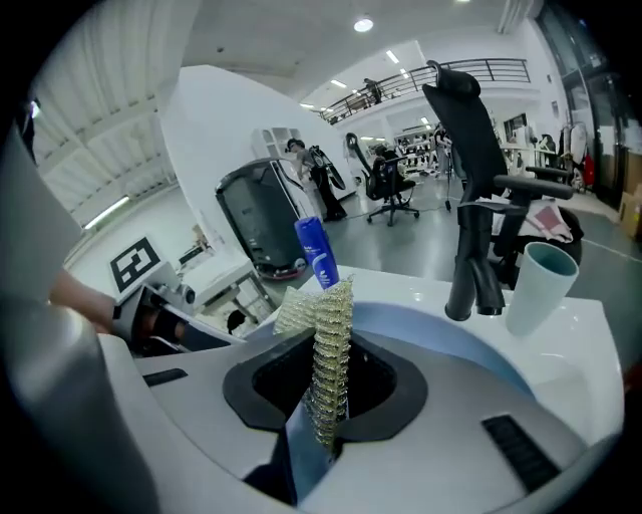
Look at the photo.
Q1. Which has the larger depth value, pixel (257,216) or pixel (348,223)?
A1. Pixel (348,223)

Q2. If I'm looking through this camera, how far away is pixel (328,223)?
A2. 2.41 m

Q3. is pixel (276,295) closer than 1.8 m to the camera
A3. Yep

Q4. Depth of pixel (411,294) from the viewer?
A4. 0.27 m

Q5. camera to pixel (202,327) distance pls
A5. 0.10 m

